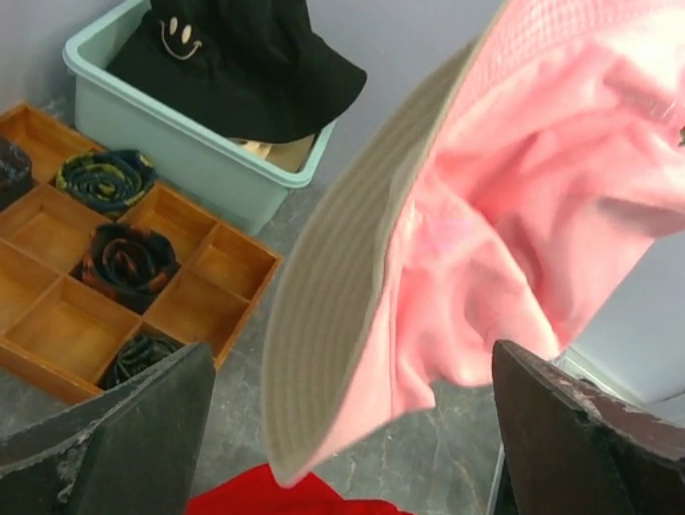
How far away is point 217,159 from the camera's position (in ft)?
1.95

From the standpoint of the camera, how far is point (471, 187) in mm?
230

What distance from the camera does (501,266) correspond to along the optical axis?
8.91 inches

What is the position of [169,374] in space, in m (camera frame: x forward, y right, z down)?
(0.114, -0.038, 0.026)

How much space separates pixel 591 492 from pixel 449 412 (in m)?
0.64

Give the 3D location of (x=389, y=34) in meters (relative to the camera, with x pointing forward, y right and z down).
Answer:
(0.698, 0.063, -0.296)

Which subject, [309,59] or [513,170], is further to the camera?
[309,59]

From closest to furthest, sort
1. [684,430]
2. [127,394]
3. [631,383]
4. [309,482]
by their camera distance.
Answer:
[684,430] → [127,394] → [309,482] → [631,383]

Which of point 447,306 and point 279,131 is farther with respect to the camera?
point 279,131

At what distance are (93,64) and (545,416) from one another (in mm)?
649

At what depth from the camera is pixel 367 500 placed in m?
0.34

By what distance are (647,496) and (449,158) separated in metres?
0.17

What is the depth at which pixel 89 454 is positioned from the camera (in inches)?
3.11

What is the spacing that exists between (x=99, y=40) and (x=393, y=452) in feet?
1.91

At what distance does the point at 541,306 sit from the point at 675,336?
0.70 metres

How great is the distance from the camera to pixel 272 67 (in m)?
0.63

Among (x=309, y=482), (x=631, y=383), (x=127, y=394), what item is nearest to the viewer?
(x=127, y=394)

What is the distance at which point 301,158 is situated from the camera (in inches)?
26.44

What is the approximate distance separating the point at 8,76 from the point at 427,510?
659mm

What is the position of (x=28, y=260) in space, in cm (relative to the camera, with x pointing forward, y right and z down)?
(49.9, -29.9, 0.3)

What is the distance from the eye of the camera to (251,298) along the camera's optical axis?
624 mm

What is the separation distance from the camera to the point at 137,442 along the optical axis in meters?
0.10
